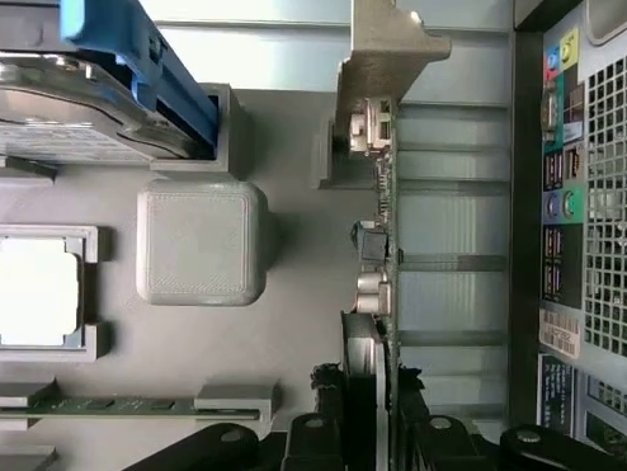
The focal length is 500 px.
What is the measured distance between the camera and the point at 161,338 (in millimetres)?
257

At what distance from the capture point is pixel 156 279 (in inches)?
4.63

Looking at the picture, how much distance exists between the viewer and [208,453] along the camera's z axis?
0.09 m

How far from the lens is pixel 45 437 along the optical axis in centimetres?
25.8

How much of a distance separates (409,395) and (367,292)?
3.2cm

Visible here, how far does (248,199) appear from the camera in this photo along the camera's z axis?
0.12 meters

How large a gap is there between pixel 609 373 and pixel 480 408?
83 millimetres

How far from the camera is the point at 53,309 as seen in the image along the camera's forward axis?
0.24 meters

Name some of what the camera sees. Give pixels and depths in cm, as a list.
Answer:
- square CPU (29, 288): 24.3 cm
- silver hard drive (36, 119): 15.1 cm
- tray (290, 347): 25.8 cm
- gpu (382, 245): 14.5 cm
- green RAM stick (112, 408): 24.0 cm

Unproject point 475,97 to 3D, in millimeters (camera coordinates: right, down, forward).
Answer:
(85, -72, 257)

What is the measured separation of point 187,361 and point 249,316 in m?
0.04

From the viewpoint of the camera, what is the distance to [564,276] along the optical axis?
22.4 centimetres

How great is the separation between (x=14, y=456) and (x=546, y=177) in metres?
0.30

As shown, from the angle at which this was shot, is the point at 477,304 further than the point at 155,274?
Yes

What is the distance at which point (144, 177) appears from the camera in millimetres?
256

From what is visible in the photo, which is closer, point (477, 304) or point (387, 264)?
point (387, 264)

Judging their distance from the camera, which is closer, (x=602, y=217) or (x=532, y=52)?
(x=602, y=217)

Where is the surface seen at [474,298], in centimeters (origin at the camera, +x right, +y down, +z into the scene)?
(8.4, 3.3, 25.8)
